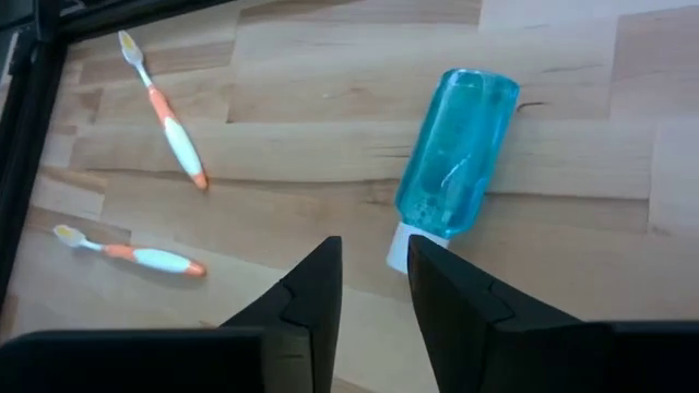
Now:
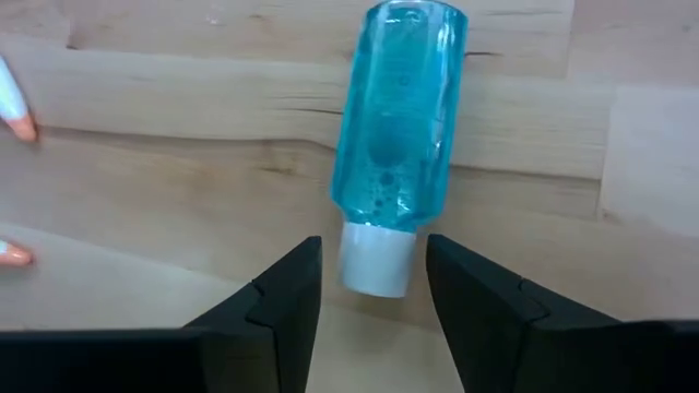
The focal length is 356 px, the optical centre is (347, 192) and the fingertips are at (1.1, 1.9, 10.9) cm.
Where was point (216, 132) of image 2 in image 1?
[330, 176]
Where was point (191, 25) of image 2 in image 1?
[309, 100]
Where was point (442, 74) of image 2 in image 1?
[489, 123]
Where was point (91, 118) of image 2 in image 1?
[242, 171]
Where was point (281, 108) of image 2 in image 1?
[376, 156]
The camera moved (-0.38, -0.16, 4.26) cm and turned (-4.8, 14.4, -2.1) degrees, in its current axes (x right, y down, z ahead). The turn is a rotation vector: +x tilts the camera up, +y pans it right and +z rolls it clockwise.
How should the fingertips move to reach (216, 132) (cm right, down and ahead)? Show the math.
Match in image 1: (330, 176)
Lens distortion: small
Without the rotation = (330, 176) rotated by (4.8, -14.4, 2.1) degrees = (238, 142)
Parallax in x = 238 - 216 = 22 px
Pixels from centre = 238 - 347 = -109 px
Depth = (focal length · move right - pixels from centre · move ahead) / parallax = (356 · (-0.38) - (-109) · 4.26) / 22 = (-135.28 - (-464.34)) / 22 = 329.06 / 22 = 15.0 cm
Right of the camera = (x - centre x) · depth / focal length = (216 - 347) · 15.0 / 356 = -5.5 cm
Down from the camera = (y - centre y) · depth / focal length = (132 - 192) · 15.0 / 356 = -2.5 cm
From the fingertips = (right, down, depth) - fingertips = (-5.5, -2.5, 15.0) - (1.1, 1.9, 10.9) = (-6.6, -4.4, 4.1) cm
Is that point where the fingertips would close? no
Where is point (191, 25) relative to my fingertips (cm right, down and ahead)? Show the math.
Match in image 1: (309, 100)
Lens distortion: small
Without the rotation = (309, 100) rotated by (4.8, -14.4, 2.1) degrees = (216, 57)
Parallax in y = 57 - 25 = 32 px
Pixels from centre = 57 - 192 = -135 px
Depth = (focal length · move down - pixels from centre · move ahead) / parallax = (356 · (-0.16) - (-135) · 4.26) / 32 = (-56.96 - (-575.1)) / 32 = 518.14 / 32 = 16.2 cm
Right of the camera = (x - centre x) · depth / focal length = (191 - 347) · 16.2 / 356 = -7.1 cm
Down from the camera = (y - centre y) · depth / focal length = (25 - 192) · 16.2 / 356 = -7.6 cm
From the fingertips = (right, down, depth) - fingertips = (-7.1, -7.6, 16.2) - (1.1, 1.9, 10.9) = (-8.2, -9.5, 5.3) cm
Is that point where the fingertips would close? no
